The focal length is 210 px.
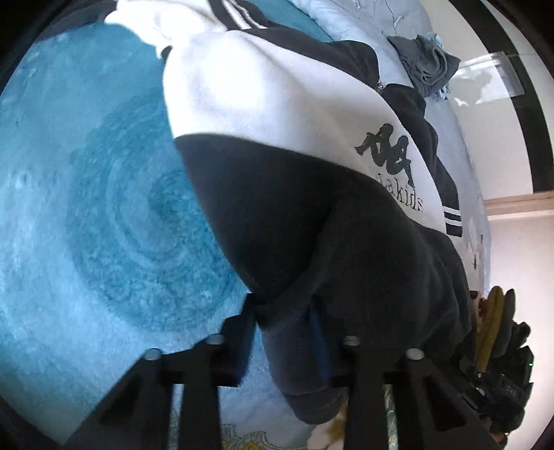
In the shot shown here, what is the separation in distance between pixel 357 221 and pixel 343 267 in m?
0.029

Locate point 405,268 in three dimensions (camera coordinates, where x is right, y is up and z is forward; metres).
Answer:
(0.083, -0.019, 0.121)

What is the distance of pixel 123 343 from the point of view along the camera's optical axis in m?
0.123

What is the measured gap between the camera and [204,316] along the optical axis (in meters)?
0.161

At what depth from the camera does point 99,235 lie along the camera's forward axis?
12.2 centimetres

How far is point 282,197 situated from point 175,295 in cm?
11.3

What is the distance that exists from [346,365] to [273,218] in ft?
0.265

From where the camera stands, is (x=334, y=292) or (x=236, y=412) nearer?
(x=334, y=292)

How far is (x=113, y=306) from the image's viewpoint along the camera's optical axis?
4.87 inches

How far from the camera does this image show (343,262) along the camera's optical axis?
0.119m

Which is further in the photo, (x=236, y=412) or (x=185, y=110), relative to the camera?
(x=236, y=412)

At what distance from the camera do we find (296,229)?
0.387 feet

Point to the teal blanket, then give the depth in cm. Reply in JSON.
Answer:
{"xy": [104, 208], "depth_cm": 12.4}

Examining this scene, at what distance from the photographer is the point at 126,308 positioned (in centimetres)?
13.0

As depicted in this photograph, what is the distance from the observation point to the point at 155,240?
5.68 inches

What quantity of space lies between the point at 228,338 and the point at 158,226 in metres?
0.110

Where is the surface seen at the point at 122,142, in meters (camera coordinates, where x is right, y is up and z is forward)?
(-0.131, 0.081, 0.129)
